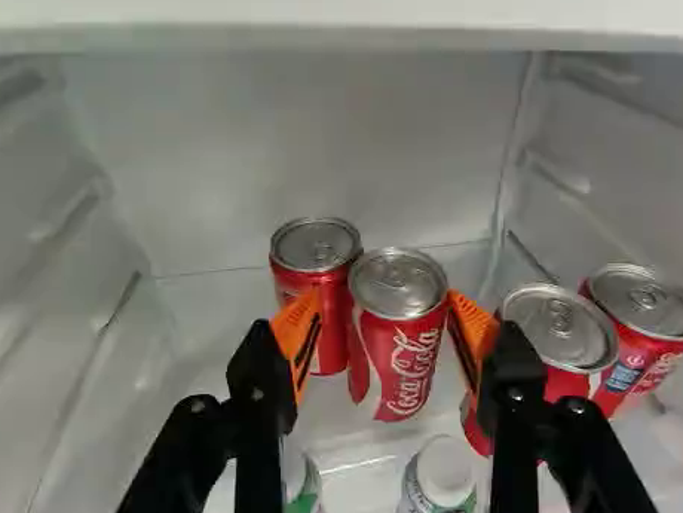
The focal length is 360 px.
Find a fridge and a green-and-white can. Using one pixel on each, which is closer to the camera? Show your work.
Fridge: pixel (553, 76), depth ≈ 31.2 cm
Green-and-white can: pixel (437, 504), depth ≈ 23.6 cm
Compare the depths: 23.6 < 31.2
Closer to the camera: green-and-white can
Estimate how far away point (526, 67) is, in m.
0.319
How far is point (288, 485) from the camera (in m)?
0.233
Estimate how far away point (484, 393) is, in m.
0.130
